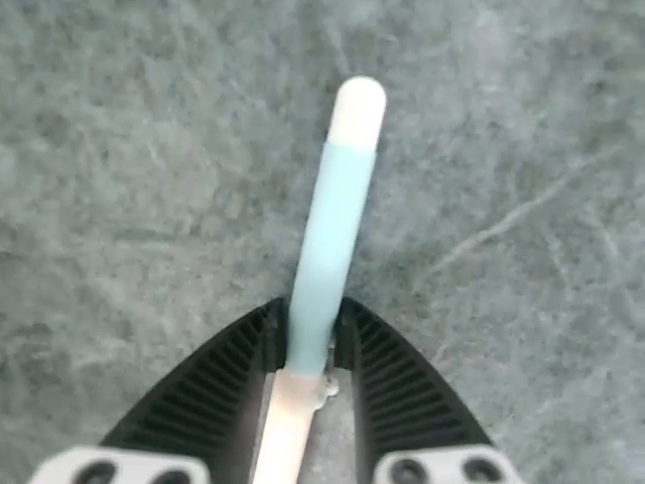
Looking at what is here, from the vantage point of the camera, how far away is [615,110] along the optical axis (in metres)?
0.116

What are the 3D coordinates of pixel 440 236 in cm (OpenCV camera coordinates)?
(3.0, -0.2, 12.3)

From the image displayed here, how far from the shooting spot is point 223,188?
0.119 metres

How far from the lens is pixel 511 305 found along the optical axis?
0.420 feet

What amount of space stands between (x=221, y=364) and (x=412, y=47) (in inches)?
3.51

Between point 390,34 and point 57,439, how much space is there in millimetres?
150

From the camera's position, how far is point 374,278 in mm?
126

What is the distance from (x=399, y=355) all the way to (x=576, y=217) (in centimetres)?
6.2

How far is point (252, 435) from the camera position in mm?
99

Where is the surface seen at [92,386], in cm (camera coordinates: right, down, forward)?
(-7.0, 4.2, 13.3)

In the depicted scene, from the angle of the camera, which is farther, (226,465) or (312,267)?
(312,267)

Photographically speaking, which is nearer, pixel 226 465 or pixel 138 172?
pixel 226 465

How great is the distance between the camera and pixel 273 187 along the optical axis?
0.393ft

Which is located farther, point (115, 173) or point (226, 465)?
point (115, 173)

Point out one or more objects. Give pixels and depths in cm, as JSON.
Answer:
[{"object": "pen", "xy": [338, 201], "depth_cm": 11.8}]

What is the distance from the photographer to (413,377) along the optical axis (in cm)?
10.0

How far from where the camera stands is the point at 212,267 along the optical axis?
4.92 inches

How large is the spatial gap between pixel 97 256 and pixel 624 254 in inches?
5.66
